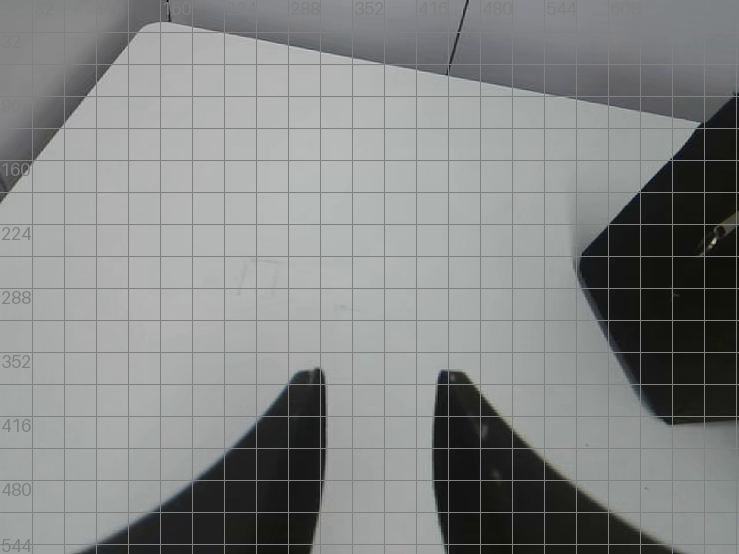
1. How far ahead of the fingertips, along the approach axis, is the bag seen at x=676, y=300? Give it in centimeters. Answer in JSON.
{"value_cm": 24.7}
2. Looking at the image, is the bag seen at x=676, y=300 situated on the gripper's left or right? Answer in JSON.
{"value": "right"}
